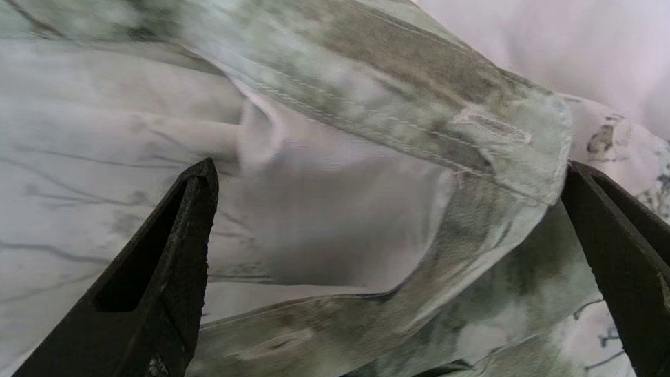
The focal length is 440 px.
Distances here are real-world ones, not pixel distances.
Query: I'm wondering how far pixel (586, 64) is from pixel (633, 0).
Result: Pixel (633, 0) and pixel (586, 64) sit about 24 mm from each other.
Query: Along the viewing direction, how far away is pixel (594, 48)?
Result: The estimated depth of pixel (594, 48) from the camera is 149 mm.
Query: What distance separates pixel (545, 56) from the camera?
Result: In this image, the depth of pixel (545, 56) is roughly 160 mm.
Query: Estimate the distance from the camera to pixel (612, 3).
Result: From the look of it, pixel (612, 3) is 144 mm from the camera.
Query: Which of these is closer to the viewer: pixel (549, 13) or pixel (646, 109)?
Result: When pixel (549, 13) and pixel (646, 109) are compared by distance to the camera, the closer is pixel (646, 109).
